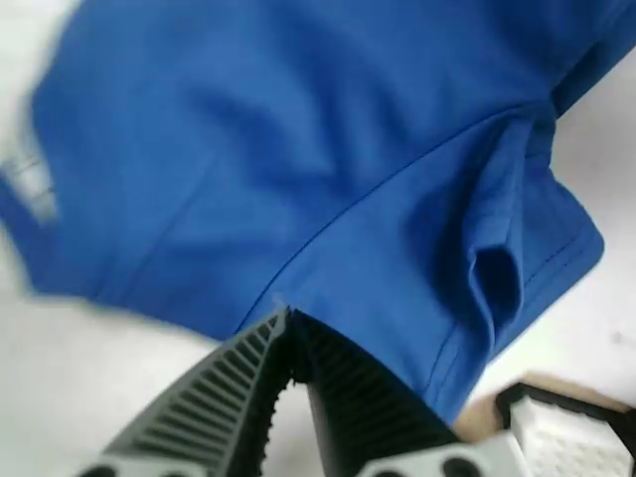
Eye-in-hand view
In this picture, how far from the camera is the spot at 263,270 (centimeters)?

18 cm.

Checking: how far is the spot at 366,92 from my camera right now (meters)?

0.16 m.

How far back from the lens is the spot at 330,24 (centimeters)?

15 cm.

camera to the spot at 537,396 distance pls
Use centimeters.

20 cm.

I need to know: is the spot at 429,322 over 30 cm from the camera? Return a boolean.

False

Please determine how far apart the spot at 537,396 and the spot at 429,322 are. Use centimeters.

7 cm.

